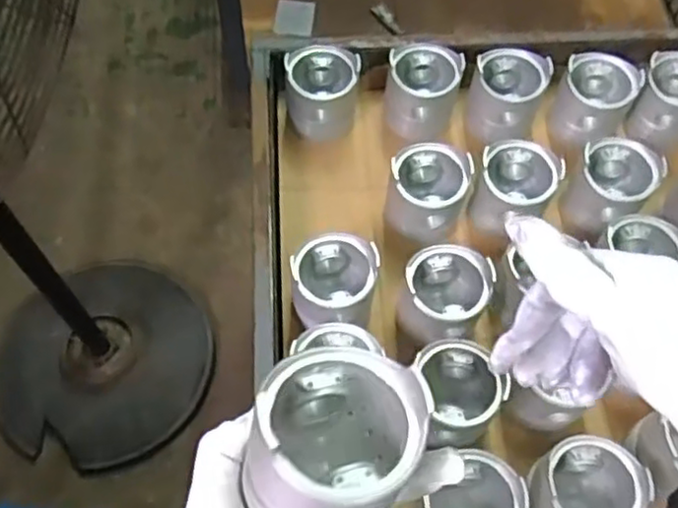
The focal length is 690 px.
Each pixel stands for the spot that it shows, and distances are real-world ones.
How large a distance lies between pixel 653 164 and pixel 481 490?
394 mm

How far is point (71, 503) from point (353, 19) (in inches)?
44.52

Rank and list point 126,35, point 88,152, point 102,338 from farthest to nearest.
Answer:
point 126,35 → point 88,152 → point 102,338

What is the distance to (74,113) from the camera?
1.656 metres

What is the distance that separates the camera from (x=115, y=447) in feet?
4.190

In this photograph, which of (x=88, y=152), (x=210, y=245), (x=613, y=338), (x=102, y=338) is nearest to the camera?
(x=613, y=338)

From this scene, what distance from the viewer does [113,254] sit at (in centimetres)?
147.0

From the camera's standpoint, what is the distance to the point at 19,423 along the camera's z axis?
1.266 meters

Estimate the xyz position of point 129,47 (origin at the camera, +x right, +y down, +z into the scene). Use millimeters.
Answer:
(-537, -530, 1771)

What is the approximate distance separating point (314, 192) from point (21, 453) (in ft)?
2.679

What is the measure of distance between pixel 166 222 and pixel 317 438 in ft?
3.915

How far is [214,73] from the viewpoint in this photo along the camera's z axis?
5.559 feet

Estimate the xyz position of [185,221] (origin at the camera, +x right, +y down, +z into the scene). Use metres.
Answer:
(-0.334, -0.072, 1.505)

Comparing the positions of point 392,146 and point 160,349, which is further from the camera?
point 160,349

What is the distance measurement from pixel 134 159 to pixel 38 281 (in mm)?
595

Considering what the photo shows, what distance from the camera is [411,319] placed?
27.95 inches

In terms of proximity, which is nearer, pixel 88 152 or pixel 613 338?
pixel 613 338

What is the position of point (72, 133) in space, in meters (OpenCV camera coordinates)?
(-0.627, -0.284, 1.625)

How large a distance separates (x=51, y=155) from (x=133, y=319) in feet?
1.703

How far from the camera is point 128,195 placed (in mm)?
1557

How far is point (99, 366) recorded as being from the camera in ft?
4.244

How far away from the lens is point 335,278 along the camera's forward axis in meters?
0.733

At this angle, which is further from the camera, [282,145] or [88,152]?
[88,152]
